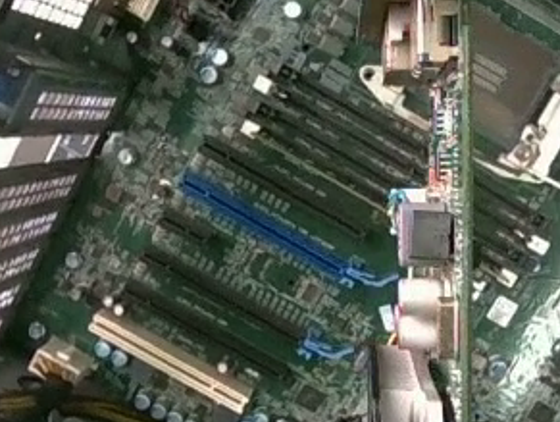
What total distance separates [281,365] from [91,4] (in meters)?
0.188

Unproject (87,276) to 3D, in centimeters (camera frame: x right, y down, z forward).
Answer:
(-9.4, 3.3, 38.8)

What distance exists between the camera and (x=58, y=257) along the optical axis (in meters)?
0.389

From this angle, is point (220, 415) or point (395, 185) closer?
point (395, 185)

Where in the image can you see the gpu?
[460,241]

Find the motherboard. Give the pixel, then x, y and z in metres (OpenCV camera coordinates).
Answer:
(254, 145), at (-0.011, -0.031, 0.369)

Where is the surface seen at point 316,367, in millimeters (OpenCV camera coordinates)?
(19, 78, 379)

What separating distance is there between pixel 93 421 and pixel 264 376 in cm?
8.5

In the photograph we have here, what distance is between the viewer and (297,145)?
364mm

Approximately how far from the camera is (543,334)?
0.363m

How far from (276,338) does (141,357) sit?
0.065 metres

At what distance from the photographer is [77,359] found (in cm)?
38.2

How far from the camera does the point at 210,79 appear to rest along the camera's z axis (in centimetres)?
36.1

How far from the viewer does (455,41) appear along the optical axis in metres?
0.124

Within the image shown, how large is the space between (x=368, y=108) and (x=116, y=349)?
171 millimetres

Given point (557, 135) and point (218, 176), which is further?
point (218, 176)

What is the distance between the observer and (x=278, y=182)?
362 millimetres

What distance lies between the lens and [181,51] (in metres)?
0.369

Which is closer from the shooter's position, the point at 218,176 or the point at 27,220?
the point at 27,220
